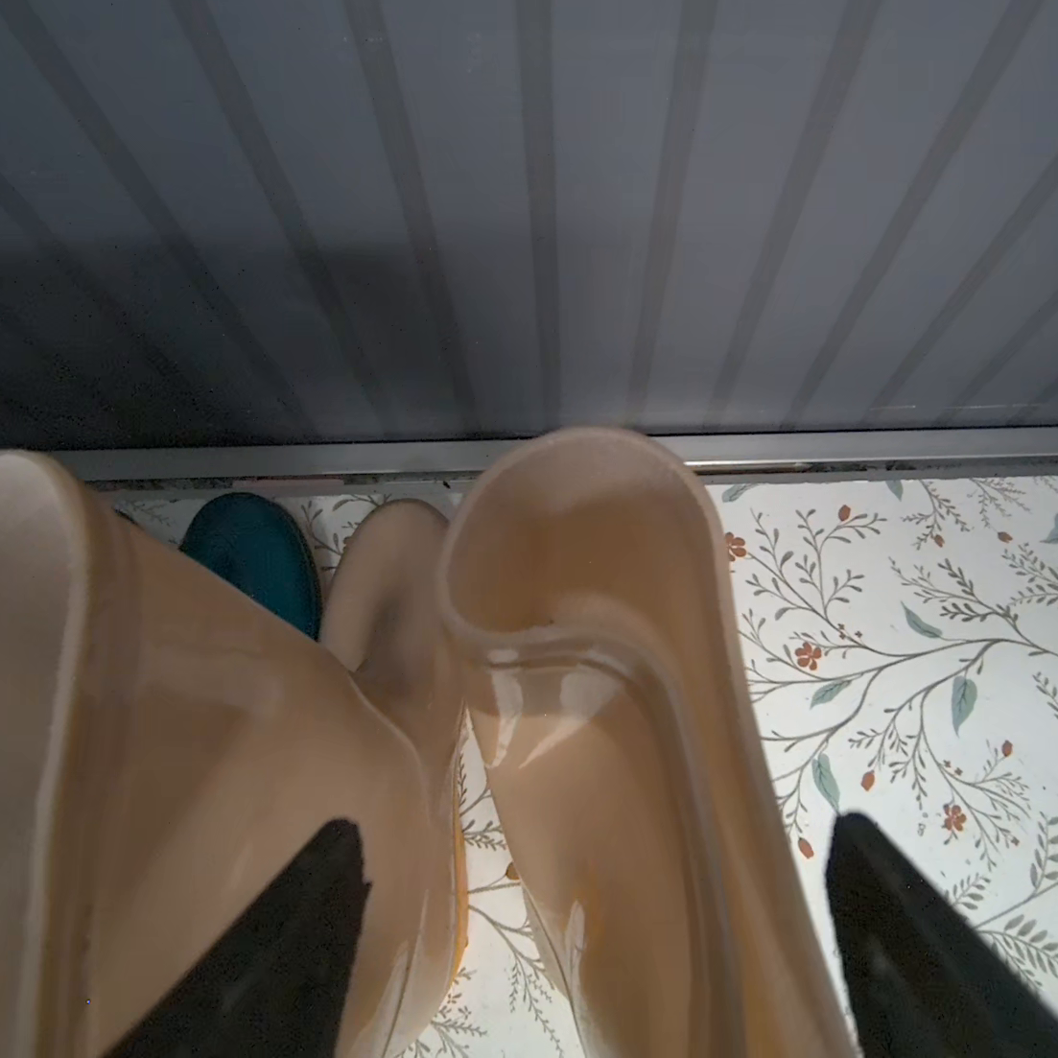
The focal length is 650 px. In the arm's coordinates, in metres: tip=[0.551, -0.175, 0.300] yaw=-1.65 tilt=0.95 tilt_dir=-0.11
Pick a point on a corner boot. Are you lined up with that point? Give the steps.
Corner boot: at (107, 743)
Going straight down, the gripper lands at: (571, 840)
Offset right in the image ≈ -0.087 m
Offset up in the image ≈ 0.016 m
Image right, in the arm's axes = (cos(yaw), sin(yaw)) = (cos(-1.65), sin(-1.65)) = (-0.079, -0.997)
Image up, in the arm's axes = (-sin(yaw), cos(yaw)) = (0.997, -0.079)
Move = offset right · image right + offset up · image up = -0.087 · (-0.079, -0.997) + 0.016 · (0.997, -0.079) = (0.023, 0.085) m
Target = tip + move = (0.551, -0.175) + (0.023, 0.085) = (0.574, -0.090) m
Length of the move = √(0.023² + 0.085²) = 0.088 m
Lined up (within 0.02 m)? 0.088 ≥ 0.02, so no
